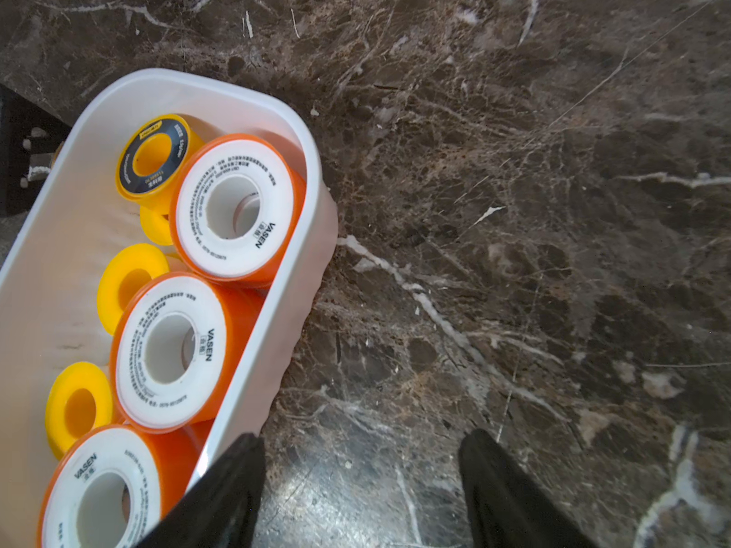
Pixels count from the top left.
Question: depth from camera for the surface at 399,35
Answer in cm. No need to be exact.
Answer: Its depth is about 21 cm.

Question: depth from camera for the surface at 311,528
Answer in cm. No need to be exact.
Answer: Its depth is about 17 cm.

Question: depth from camera for the surface at 247,175
Answer in cm. No need to be exact.
Answer: Its depth is about 16 cm.

